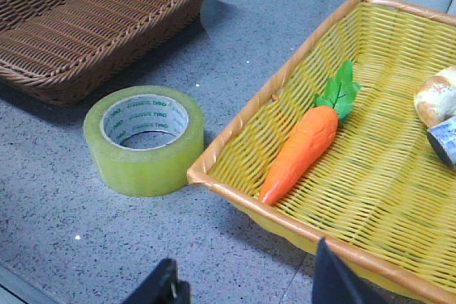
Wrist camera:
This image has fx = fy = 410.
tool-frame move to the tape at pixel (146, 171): left: 8.8 centimeters / down: 5.4 centimeters / forward: 24.1 centimeters
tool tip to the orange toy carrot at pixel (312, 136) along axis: 28.0 centimeters
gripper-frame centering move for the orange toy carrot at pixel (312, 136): right: 6.3 centimeters / down: 3.2 centimeters
